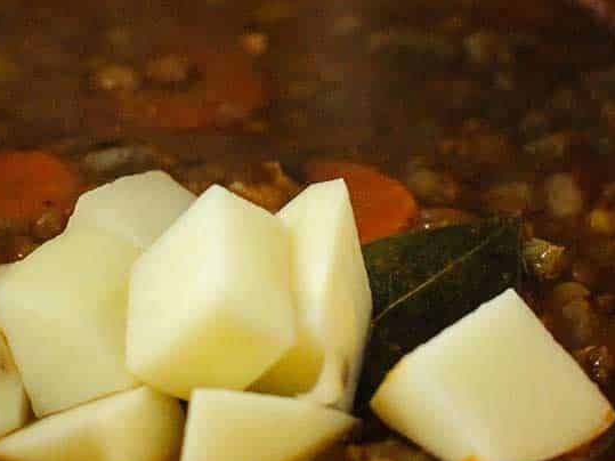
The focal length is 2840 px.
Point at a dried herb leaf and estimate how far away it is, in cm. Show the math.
Position in the image: (433, 284)
Endpoints: (359, 382), (515, 216)
Size in pixels = sqrt((515 - 359)^2 + (382 - 216)^2) = 228 px
Real size ≈ 3.1 cm
Depth = focal length * real size / size in pixels = 2840 * 3.1 / 228 = 38.6 cm
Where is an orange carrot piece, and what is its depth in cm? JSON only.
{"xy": [14, 185], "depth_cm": 40.6}
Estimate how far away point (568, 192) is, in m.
0.413
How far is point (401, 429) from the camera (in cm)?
35.6
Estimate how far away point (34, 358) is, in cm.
36.0
